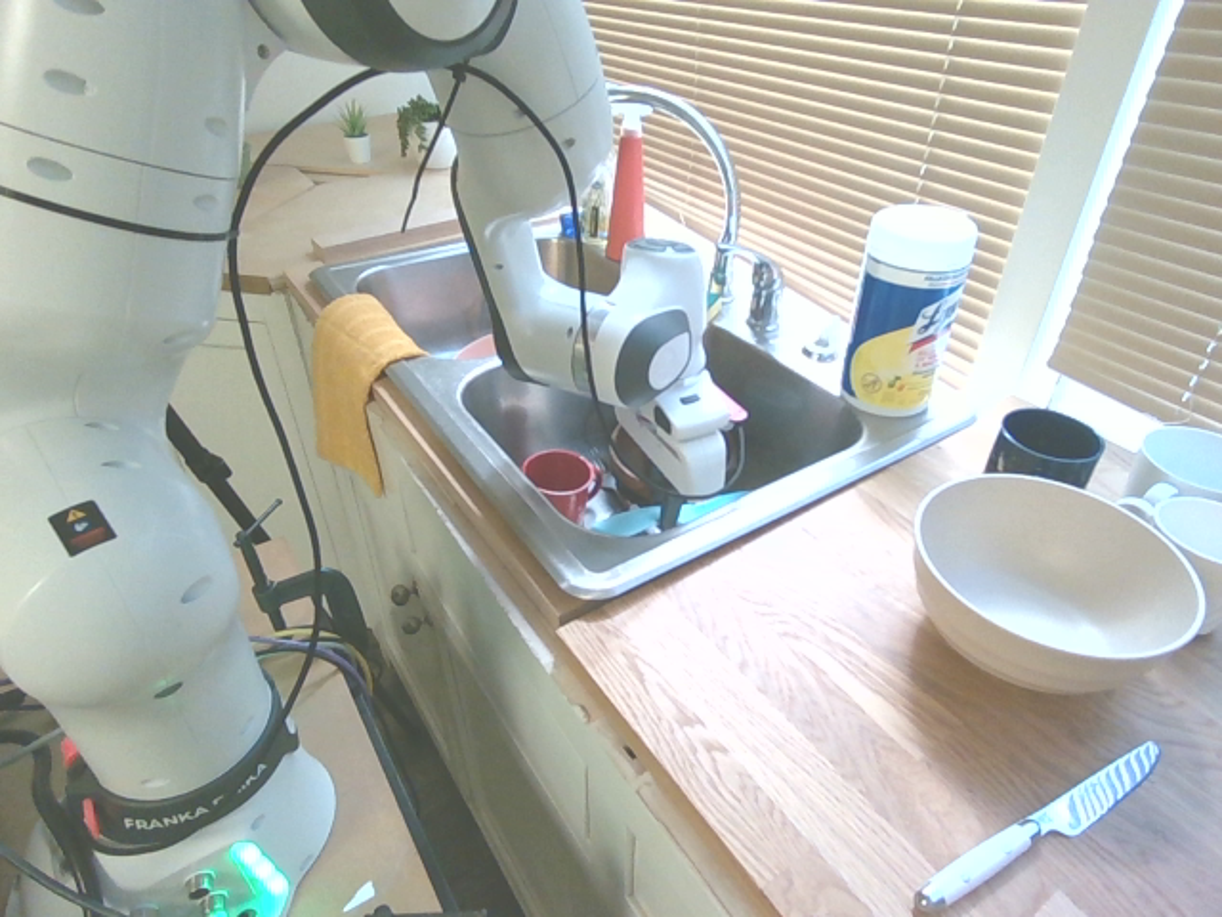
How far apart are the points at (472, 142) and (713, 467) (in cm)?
39.8
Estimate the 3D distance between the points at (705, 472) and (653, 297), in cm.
19.0
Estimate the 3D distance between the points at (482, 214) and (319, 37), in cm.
22.0
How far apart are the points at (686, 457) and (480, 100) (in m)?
0.396
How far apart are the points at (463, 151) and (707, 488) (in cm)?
40.6
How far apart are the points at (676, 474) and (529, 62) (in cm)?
45.2
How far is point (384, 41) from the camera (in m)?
0.325
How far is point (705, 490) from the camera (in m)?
0.769
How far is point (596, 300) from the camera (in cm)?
68.3
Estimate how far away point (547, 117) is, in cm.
46.7
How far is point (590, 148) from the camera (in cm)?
49.4
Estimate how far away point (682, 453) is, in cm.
74.8
